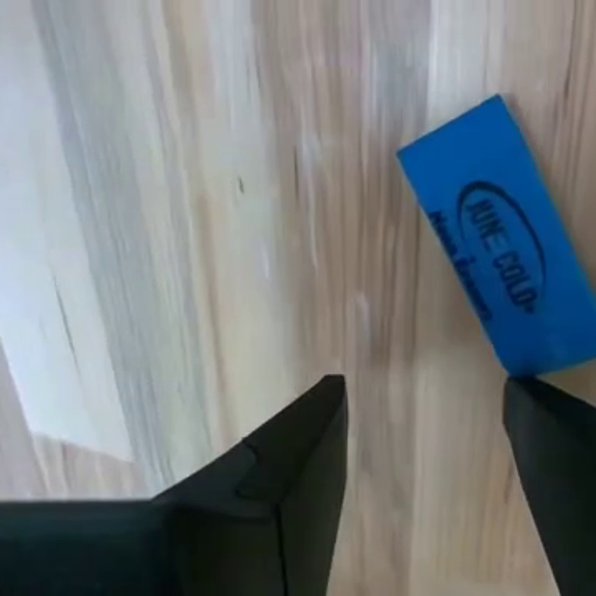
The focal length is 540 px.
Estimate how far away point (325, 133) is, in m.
0.101
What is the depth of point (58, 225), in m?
0.132
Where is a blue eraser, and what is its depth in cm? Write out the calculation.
Pixel: (467, 164)
Endpoints: (449, 123), (564, 367)
Apparent size = sqrt((564 - 449)^2 + (367 - 123)^2) = 270 px
Real size: about 4.9 cm
Depth = focal length * real size / apparent size = 540 * 4.9 / 270 = 9.8 cm
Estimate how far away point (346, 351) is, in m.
0.117
